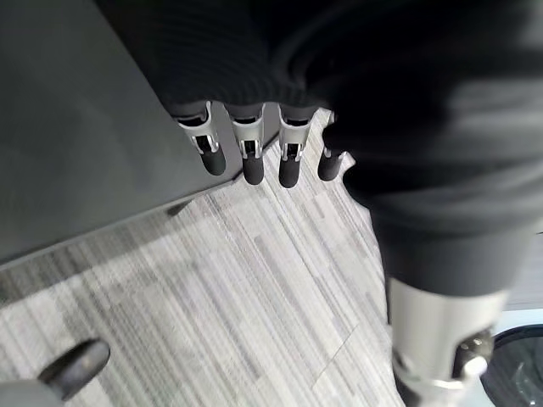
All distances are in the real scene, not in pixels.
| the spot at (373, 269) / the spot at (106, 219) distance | 0.95 metres |
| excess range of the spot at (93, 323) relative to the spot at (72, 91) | 0.34 metres |
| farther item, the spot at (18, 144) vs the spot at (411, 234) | the spot at (18, 144) |
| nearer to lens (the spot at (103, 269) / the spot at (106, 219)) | the spot at (106, 219) |
